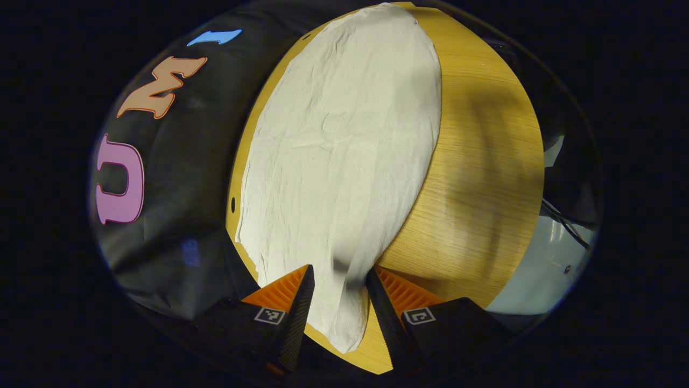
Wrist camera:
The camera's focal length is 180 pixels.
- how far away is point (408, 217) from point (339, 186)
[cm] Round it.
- 7 cm
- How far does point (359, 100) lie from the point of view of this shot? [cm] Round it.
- 15 cm
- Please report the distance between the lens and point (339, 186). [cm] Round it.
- 16 cm
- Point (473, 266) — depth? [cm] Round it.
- 8 cm
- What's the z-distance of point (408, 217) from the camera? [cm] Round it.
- 12 cm
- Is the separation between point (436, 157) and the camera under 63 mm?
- no
